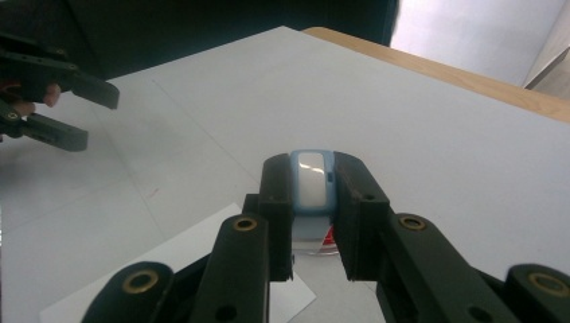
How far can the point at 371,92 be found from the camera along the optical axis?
38.4 cm

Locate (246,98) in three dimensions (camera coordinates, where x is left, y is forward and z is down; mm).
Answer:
(50, 389, -83)

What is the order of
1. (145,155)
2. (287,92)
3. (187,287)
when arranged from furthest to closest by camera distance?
(287,92)
(145,155)
(187,287)

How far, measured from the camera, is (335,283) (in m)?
0.196

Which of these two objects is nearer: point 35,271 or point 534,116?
point 35,271

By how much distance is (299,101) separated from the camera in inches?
14.86

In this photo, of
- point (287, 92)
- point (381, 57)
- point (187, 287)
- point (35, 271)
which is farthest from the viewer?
point (381, 57)

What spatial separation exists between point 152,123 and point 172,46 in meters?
0.892

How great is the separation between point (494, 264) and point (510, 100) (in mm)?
285

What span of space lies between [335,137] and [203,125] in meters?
0.155

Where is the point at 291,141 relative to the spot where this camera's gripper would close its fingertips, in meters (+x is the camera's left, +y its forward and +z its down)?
(0.002, 0.202, -0.027)

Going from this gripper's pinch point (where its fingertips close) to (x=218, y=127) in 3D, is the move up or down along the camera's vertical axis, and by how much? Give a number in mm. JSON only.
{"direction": "up", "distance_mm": 47}

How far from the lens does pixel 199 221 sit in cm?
24.3

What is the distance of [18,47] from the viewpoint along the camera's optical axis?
254 millimetres

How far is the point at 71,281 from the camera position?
208 mm

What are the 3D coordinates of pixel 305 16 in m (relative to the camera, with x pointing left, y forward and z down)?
(-0.097, 1.317, -0.652)

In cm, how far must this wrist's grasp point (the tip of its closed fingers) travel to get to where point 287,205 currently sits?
3.9

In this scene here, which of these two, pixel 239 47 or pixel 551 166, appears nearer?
pixel 551 166

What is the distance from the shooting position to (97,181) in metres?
0.286

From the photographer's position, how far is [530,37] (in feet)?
4.210

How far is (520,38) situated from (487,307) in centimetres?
172.7

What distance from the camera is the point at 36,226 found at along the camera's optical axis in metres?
0.247

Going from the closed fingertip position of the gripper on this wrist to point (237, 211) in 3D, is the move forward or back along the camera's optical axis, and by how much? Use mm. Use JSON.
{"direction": "forward", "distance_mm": 135}

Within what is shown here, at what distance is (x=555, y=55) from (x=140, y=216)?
7.103 feet

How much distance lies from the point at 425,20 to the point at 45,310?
5.911 feet

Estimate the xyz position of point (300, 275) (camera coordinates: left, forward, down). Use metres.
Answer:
(-0.011, 0.202, 0.079)

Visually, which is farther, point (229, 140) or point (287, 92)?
point (287, 92)
